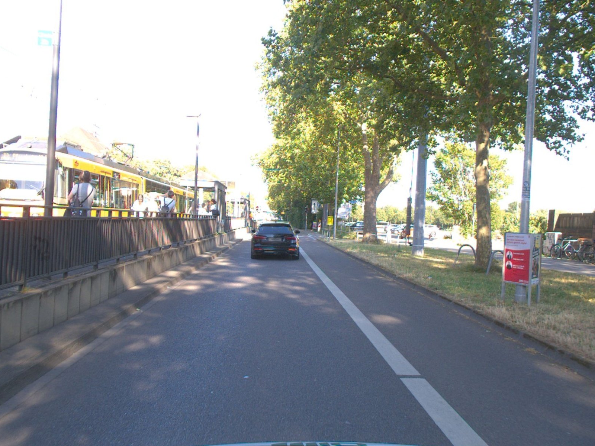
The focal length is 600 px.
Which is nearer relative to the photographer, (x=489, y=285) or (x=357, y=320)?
(x=357, y=320)

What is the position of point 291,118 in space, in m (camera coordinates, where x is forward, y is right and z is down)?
(39.10, -0.38, -6.52)

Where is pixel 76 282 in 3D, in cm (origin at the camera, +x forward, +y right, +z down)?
(814, -302, 77)

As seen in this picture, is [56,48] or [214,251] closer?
[56,48]

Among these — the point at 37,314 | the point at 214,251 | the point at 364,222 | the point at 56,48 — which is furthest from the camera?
the point at 364,222

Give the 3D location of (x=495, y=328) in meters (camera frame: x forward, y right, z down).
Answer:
(8.80, 2.88, 1.46)

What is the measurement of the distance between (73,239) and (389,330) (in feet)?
15.0

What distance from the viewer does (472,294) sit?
37.9ft

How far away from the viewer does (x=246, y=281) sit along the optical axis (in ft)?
47.9

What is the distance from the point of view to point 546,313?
9.21 metres

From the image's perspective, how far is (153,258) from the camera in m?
13.4

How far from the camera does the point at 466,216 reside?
61.1 m

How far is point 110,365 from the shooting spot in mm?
6083

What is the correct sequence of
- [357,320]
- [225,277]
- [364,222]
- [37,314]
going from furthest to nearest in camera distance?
[364,222] > [225,277] > [357,320] > [37,314]

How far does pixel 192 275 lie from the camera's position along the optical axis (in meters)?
15.8

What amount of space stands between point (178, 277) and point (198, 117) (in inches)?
399

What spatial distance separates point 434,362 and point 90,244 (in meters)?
5.49

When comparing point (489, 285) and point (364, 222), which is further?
point (364, 222)

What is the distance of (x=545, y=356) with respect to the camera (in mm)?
7033

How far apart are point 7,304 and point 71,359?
847mm

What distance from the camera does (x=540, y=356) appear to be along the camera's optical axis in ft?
23.1

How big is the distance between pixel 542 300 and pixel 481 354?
4713 millimetres

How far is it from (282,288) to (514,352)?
6623 mm
